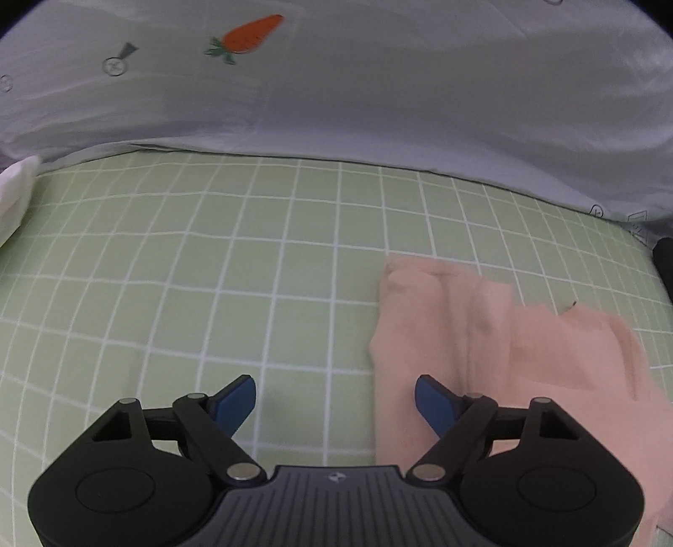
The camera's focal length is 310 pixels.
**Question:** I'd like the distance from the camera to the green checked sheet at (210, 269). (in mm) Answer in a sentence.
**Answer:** The depth of the green checked sheet at (210, 269) is 202 mm.

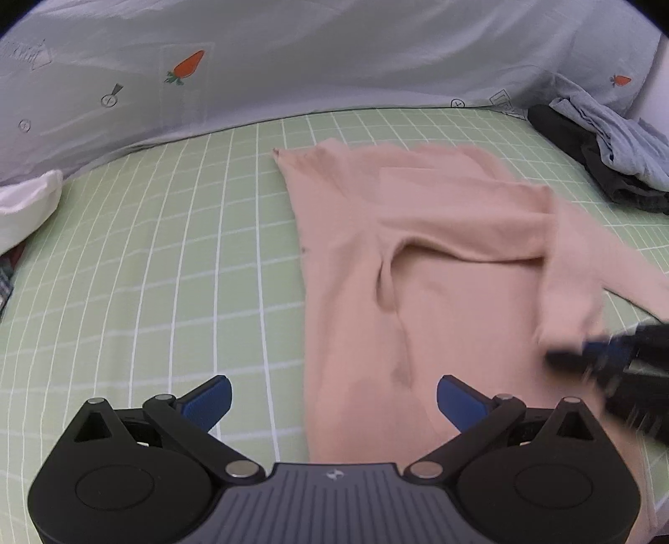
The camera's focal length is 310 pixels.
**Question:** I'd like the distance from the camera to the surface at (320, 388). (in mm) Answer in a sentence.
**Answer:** The depth of the surface at (320, 388) is 190 mm.

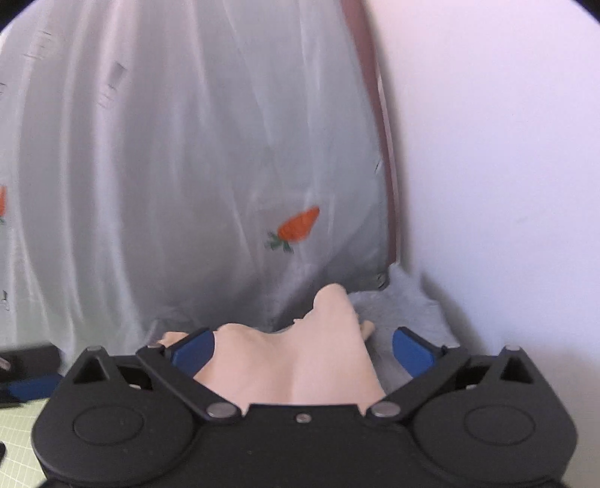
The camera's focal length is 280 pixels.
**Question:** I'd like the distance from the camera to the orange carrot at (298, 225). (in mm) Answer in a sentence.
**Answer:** The depth of the orange carrot at (298, 225) is 281 mm.

